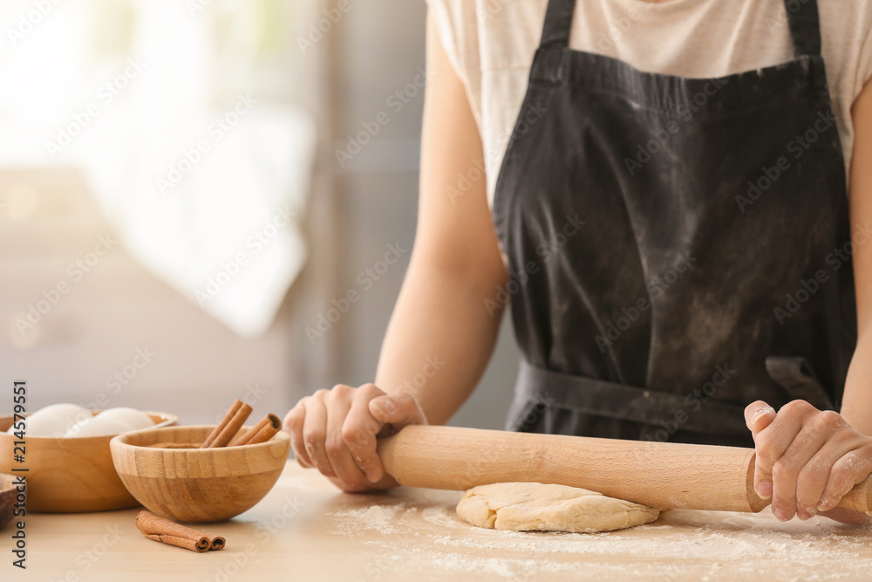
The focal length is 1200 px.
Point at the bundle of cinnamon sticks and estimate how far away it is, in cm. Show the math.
Pixel: (176, 533)
Opposite edges: (136, 521), (223, 548)
Size in the image = √((223 - 136)² + (548 - 521)²) = 91 px
Real size ≈ 6.8 cm
Distance = focal length × real size / size in the image = 1200 × 6.8 / 91 = 89.7 cm
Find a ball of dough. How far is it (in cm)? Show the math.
Pixel: (549, 509)
Opposite edges: (459, 503), (659, 514)
Size in the image = √((659 - 459)² + (514 - 503)²) = 200 px
Real size ≈ 15.5 cm
Distance = focal length × real size / size in the image = 1200 × 15.5 / 200 = 93.0 cm
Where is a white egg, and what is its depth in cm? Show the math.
Pixel: (98, 427)
Opposite edges: (66, 431), (132, 427)
Size in the image = √((132 - 66)² + (431 - 427)²) = 66 px
Real size ≈ 5.4 cm
Distance = focal length × real size / size in the image = 1200 × 5.4 / 66 = 98.2 cm
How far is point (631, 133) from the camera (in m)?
1.173
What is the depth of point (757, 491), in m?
0.887
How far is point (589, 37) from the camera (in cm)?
120.6
